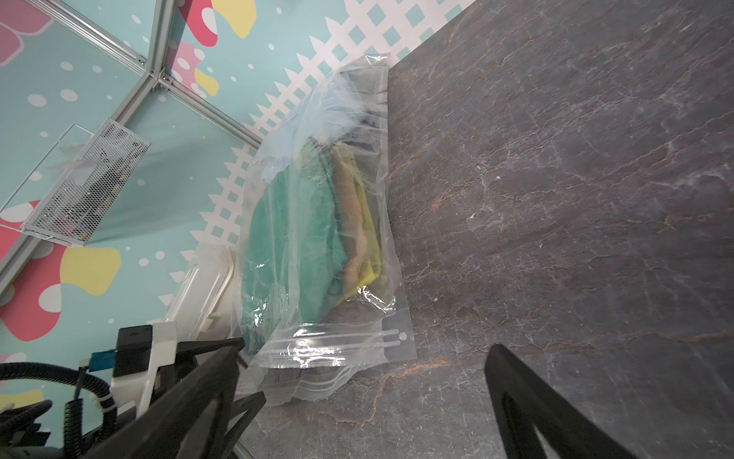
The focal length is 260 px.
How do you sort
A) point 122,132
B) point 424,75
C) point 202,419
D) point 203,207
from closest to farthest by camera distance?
point 202,419
point 424,75
point 122,132
point 203,207

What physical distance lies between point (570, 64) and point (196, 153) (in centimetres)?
91.8

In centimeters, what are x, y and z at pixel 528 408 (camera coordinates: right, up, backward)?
(4.8, -5.0, -7.3)

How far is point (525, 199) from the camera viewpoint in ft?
0.826

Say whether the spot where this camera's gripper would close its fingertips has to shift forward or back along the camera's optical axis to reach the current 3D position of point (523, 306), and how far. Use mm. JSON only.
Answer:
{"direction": "forward", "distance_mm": 121}

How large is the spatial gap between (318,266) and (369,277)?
6.5 cm

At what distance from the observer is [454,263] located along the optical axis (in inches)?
10.94

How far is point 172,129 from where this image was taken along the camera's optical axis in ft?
2.532

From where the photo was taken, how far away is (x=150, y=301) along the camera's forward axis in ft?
2.201

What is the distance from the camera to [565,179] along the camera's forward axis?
233mm

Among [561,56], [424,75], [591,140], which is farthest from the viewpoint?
[424,75]

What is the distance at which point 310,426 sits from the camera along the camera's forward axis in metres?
0.330

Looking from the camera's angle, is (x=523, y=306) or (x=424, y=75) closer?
(x=523, y=306)

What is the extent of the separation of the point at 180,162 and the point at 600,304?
95.4 cm

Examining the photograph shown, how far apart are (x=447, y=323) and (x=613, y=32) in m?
0.318

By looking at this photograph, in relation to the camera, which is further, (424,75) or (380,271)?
(424,75)

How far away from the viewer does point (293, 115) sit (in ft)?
2.057

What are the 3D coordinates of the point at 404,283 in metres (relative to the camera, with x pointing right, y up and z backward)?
(0.053, -0.070, -0.315)

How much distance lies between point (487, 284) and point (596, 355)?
8.6 centimetres

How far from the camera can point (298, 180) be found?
0.404 m

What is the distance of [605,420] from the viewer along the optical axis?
0.529 feet

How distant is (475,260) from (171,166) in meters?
0.856

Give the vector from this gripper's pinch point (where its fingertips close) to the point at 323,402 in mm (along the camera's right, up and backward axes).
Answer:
(-50, -167, -237)

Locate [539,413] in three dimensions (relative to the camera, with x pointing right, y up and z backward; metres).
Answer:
(0.048, -0.047, -0.068)

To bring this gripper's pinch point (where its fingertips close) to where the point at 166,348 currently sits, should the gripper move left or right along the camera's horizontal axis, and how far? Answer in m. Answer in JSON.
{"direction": "left", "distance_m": 0.192}

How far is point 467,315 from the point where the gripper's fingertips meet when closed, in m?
0.185

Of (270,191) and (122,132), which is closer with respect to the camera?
(270,191)
